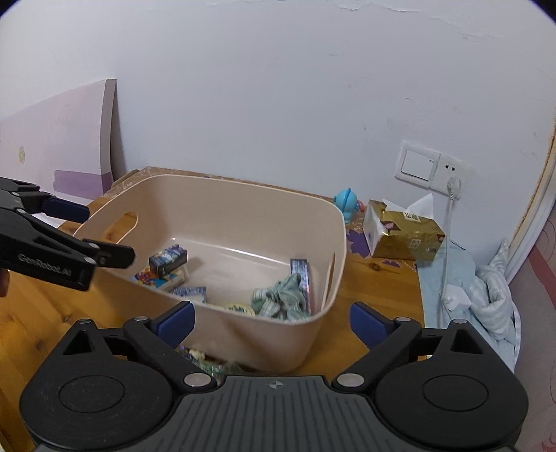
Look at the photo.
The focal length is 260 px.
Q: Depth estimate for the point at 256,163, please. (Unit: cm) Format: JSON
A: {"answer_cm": 60.4}
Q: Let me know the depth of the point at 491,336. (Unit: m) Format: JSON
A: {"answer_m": 0.360}
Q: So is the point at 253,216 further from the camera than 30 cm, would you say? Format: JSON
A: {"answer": true}
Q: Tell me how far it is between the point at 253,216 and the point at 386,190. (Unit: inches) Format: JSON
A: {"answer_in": 13.5}
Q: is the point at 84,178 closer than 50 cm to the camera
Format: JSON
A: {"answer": false}
